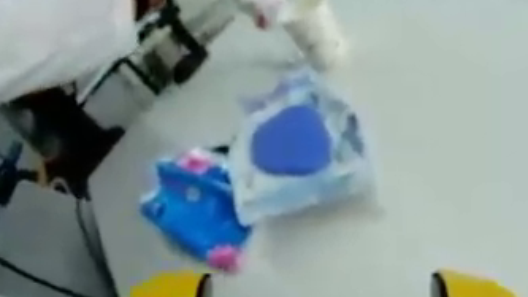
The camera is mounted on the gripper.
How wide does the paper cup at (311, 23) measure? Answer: approximately 5.4 centimetres
